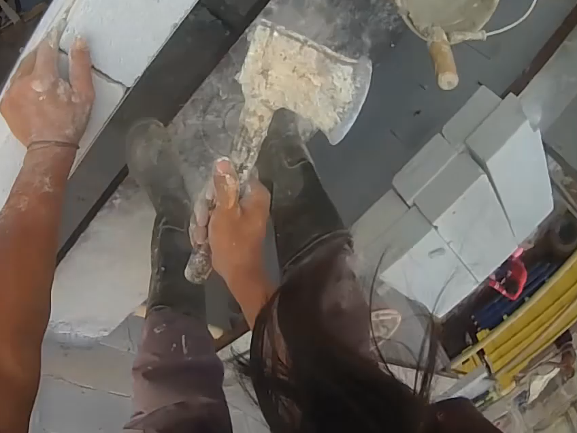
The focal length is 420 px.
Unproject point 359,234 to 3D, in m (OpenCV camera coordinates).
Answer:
(0.217, 0.057, 1.264)

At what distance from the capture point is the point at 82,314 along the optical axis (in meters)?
1.146

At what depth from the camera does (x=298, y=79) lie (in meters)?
0.369

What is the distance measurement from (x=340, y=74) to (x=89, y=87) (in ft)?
0.840

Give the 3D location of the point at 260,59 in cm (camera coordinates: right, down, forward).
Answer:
(-2.2, -14.5, 37.3)

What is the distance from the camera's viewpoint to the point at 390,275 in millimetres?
1187

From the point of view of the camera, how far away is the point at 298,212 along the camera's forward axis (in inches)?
28.58

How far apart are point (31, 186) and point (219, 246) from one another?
202 mm

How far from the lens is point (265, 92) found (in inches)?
14.95

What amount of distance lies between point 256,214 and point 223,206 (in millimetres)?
38

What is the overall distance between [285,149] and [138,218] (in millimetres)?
421

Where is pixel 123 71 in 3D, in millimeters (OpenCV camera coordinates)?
(-176, -159, 413)

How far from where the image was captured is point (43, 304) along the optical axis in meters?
0.306

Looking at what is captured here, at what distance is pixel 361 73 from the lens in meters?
0.350

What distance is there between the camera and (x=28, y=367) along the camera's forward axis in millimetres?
260

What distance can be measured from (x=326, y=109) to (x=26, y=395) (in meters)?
0.345

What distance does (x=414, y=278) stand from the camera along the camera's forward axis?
4.090 feet
